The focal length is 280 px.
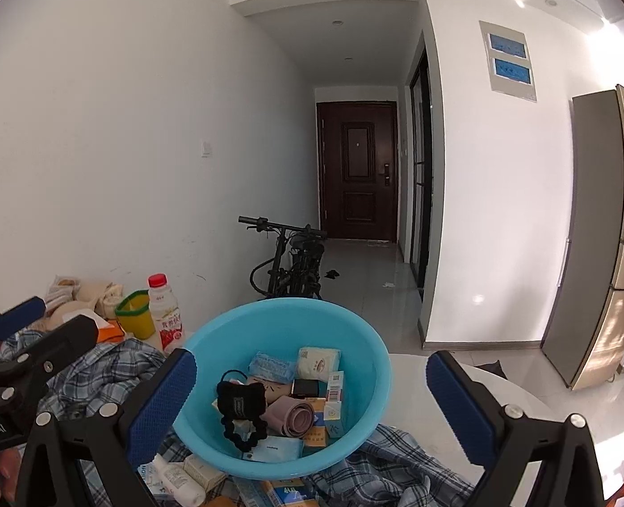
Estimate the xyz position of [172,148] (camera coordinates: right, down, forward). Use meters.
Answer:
(-0.634, -0.490, 1.080)

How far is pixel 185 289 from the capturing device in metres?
1.245

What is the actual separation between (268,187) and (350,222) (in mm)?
2241

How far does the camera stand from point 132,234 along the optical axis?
901 millimetres

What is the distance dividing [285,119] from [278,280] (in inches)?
70.65

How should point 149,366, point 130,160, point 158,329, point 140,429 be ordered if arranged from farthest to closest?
point 130,160 → point 158,329 → point 149,366 → point 140,429

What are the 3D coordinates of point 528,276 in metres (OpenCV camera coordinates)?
(1.380, 0.117, 1.344)

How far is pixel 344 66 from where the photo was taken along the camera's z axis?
2.804m

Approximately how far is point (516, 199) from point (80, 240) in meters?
2.040

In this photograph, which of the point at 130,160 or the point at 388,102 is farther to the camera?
the point at 388,102

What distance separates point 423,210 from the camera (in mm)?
2429

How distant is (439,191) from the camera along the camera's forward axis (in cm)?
146.4

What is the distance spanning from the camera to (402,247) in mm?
3585

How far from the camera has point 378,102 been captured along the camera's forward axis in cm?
359.9

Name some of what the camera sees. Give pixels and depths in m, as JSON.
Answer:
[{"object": "plaid cloth", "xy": [382, 495], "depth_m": 0.225}]

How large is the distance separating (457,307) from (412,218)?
1.832 meters

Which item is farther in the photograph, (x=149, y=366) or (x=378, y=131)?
(x=378, y=131)

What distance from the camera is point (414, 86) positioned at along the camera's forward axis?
250.1 centimetres
